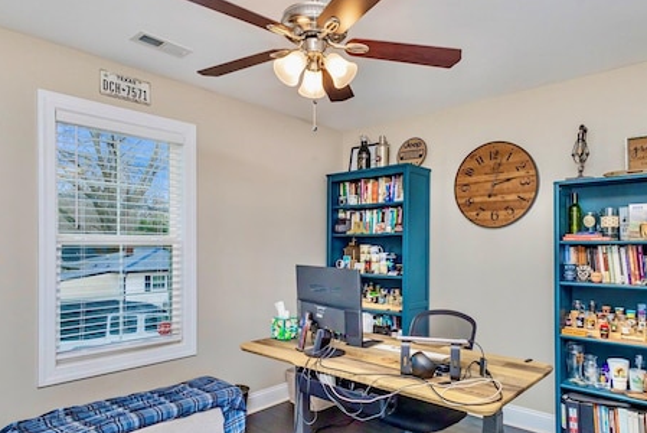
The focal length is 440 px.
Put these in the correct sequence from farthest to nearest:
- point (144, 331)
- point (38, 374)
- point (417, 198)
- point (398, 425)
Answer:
point (417, 198)
point (144, 331)
point (38, 374)
point (398, 425)

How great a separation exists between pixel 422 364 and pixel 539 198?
1.91 m

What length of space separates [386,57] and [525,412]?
2732 millimetres

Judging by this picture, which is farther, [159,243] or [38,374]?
[159,243]

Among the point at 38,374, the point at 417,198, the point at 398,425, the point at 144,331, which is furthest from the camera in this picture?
the point at 417,198

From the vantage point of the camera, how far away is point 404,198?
3.67 metres

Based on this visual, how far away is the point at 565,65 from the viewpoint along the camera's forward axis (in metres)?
2.86

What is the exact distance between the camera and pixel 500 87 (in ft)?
10.7

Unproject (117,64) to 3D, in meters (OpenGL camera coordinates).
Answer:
(-1.33, 0.98, -3.08)

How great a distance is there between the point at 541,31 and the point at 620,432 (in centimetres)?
235

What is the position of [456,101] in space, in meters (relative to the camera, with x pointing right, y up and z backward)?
(1.08, 0.92, -3.60)

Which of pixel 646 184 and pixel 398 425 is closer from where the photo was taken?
pixel 398 425

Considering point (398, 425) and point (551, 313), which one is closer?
point (398, 425)

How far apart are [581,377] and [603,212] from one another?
3.54ft

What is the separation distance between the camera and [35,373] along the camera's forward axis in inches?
104

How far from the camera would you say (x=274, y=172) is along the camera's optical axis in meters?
3.98

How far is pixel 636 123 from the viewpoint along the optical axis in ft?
9.11

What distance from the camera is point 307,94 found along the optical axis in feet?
6.96

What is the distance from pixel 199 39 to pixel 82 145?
100cm

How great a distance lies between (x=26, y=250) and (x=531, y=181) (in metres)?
3.31

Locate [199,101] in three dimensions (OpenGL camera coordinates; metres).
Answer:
(-0.92, 0.85, -3.50)

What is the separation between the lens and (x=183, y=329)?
3.29 m

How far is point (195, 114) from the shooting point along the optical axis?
3.46 m
